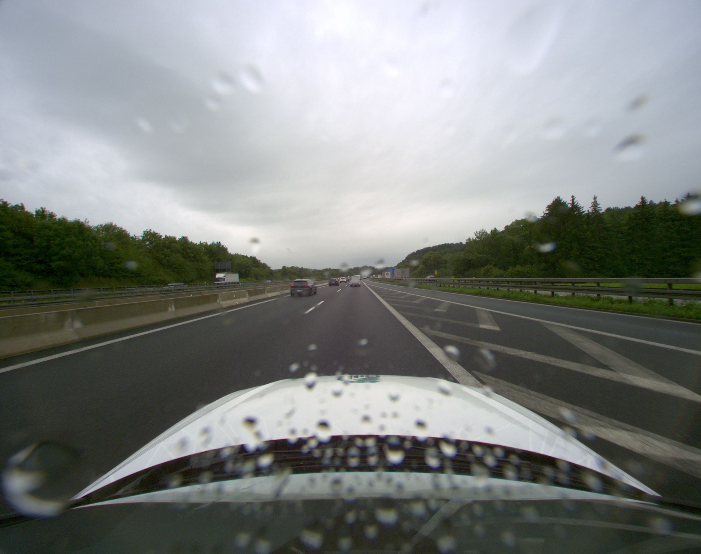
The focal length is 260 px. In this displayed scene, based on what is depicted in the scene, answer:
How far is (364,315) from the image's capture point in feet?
34.2

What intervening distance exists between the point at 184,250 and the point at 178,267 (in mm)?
10071

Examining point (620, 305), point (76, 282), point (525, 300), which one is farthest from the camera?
point (76, 282)

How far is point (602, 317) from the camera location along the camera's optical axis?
29.4 feet

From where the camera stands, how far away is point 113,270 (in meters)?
49.2

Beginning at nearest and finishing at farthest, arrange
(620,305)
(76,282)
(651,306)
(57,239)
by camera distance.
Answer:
(651,306) < (620,305) < (57,239) < (76,282)

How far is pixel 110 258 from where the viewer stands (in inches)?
1965

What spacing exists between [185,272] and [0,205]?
34.2 metres

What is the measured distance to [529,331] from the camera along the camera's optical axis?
697 centimetres

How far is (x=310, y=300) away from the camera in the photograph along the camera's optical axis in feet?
59.2

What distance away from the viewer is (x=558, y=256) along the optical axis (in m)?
58.6

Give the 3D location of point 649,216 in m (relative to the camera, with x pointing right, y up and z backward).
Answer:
(57.59, 11.48, -51.32)

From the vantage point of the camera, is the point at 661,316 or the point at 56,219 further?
the point at 56,219

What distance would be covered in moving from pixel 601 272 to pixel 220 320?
71.7 meters

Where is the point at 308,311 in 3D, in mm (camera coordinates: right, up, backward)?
(-2142, -1623, -11972)

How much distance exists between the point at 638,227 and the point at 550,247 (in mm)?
14619

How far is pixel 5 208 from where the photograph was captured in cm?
3604

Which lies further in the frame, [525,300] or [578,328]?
[525,300]

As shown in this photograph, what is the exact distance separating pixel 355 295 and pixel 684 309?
1735 cm

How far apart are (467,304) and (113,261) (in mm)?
60852

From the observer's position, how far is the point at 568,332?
6833mm

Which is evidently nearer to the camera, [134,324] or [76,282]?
[134,324]

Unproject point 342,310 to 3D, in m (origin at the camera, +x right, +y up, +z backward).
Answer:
(-0.61, -1.62, -12.22)
